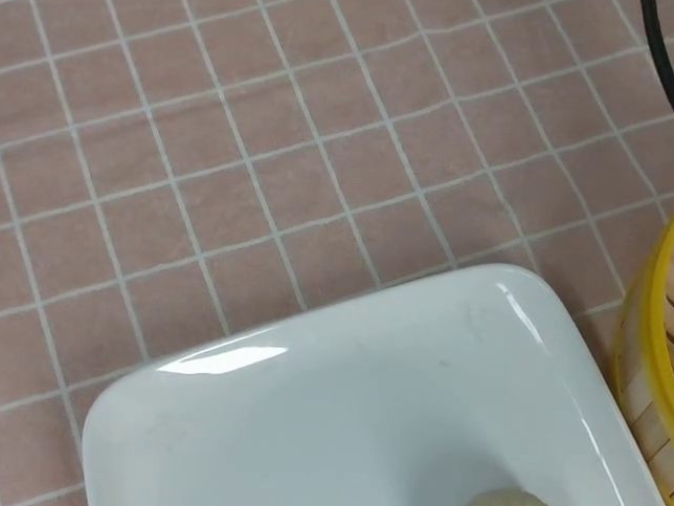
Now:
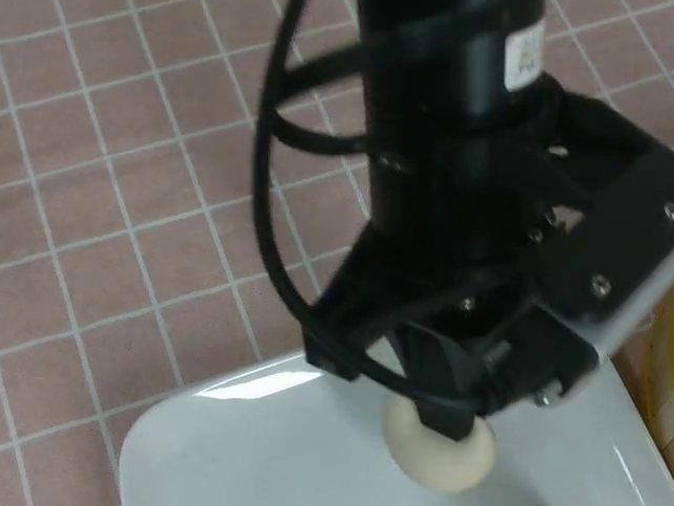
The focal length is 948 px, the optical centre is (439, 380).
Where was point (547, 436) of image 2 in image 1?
[516, 411]
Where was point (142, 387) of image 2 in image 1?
[107, 361]
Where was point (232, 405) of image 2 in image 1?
[200, 380]
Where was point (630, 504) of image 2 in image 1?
[599, 479]
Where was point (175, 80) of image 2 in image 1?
[142, 48]
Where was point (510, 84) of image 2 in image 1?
moved
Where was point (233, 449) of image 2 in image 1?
[200, 424]
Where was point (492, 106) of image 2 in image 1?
moved
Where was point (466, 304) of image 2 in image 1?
moved
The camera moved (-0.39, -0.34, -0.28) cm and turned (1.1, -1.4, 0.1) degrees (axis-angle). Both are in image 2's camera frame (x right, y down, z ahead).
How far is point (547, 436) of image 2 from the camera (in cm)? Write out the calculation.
Match in image 1: (516, 411)
Lens distortion: small
Corrected for the turn = (516, 411) rotated by (-1.1, 1.4, -0.1) degrees = (540, 429)
Disparity in x = 540 - 547 = -7 px, too small to triangulate
Estimated depth ≈ 46.3 cm
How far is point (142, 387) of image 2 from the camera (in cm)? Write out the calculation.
Match in image 1: (107, 361)
Lens distortion: small
Corrected for the turn = (107, 361) rotated by (-1.1, 1.4, -0.1) degrees = (133, 380)
Disparity in x = 133 - 142 = -9 px, too small to triangulate
Estimated depth ≈ 46.9 cm
